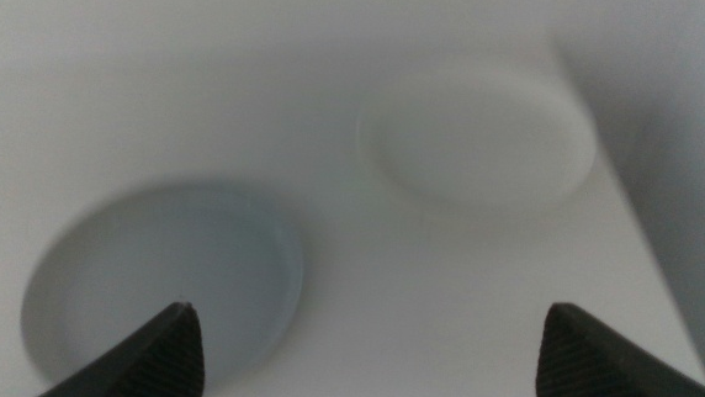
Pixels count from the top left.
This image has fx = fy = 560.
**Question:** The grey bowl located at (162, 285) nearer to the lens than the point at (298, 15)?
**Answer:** Yes.

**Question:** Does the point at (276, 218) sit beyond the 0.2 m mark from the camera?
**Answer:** Yes.

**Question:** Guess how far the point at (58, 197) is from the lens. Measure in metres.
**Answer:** 0.438 m.

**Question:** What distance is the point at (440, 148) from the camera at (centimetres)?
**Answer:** 46.0 cm.

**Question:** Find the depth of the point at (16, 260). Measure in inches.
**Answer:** 15.9 in.

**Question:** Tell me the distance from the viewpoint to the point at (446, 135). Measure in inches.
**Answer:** 18.4 in.

